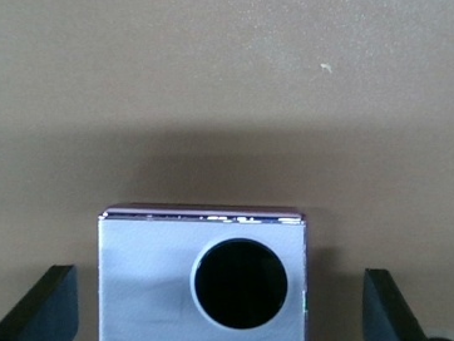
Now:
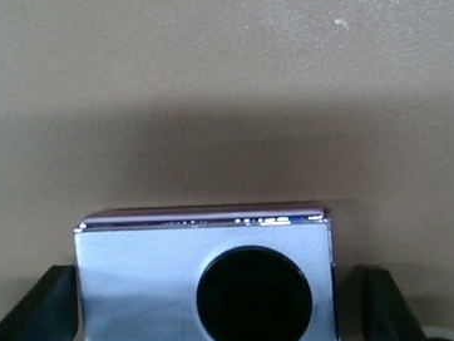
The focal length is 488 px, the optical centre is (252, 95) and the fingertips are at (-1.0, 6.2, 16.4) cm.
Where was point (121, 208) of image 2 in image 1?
[136, 202]
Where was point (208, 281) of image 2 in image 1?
[204, 266]
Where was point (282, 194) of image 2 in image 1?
[268, 201]
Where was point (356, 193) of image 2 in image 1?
[328, 203]
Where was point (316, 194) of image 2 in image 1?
[296, 202]
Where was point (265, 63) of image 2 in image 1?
[263, 93]
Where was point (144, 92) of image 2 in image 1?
[163, 109]
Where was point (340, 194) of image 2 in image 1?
[315, 203]
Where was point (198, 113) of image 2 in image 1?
[205, 130]
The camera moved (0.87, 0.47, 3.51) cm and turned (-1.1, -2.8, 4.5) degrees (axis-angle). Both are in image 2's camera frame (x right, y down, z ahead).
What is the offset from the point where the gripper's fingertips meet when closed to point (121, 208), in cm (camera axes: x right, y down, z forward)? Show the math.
Same point in image 1: (136, 202)
Lens distortion: small
With the camera's turn undone = (136, 202) rotated by (1.1, 2.8, -4.5) degrees = (170, 199)
Shift in x = 170 - 121 = 49 px
Pixels from centre = 170 - 252 = -82 px
Depth = (focal length · move right - pixels from centre · move ahead) / shift = (488 · 0.87 - (-82) · 3.51) / 49 = (424.56 - (-287.82)) / 49 = 712.38 / 49 = 14.5 cm
Right of the camera = (x - centre x) · depth / focal length = (121 - 252) · 14.5 / 488 = -3.9 cm
Down from the camera = (y - centre y) · depth / focal length = (208 - 95) · 14.5 / 488 = 3.4 cm
Offset = (right, down, depth) - fingertips = (-3.9, 3.4, 14.5) - (-1.0, 6.2, 16.4) = (-2.9, -2.8, -1.9) cm
If I closed now, would that point be between the fingertips? no
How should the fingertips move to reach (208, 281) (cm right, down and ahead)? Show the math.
Same point in image 1: (204, 266)
Lens distortion: small
With the camera's turn undone = (204, 266) rotated by (1.1, 2.8, -4.5) degrees = (241, 257)
Shift in x = 241 - 208 = 33 px
Pixels from centre = 241 - 252 = -11 px
Depth = (focal length · move right - pixels from centre · move ahead) / shift = (488 · 0.87 - (-11) · 3.51) / 33 = (424.56 - (-38.61)) / 33 = 463.17 / 33 = 14.0 cm
Right of the camera = (x - centre x) · depth / focal length = (208 - 252) · 14.0 / 488 = -1.3 cm
Down from the camera = (y - centre y) · depth / focal length = (281 - 95) · 14.0 / 488 = 5.3 cm
Offset = (right, down, depth) - fingertips = (-1.3, 5.3, 14.0) - (-1.0, 6.2, 16.4) = (-0.3, -0.9, -2.4) cm
If I closed now, would that point be between the fingertips? maybe
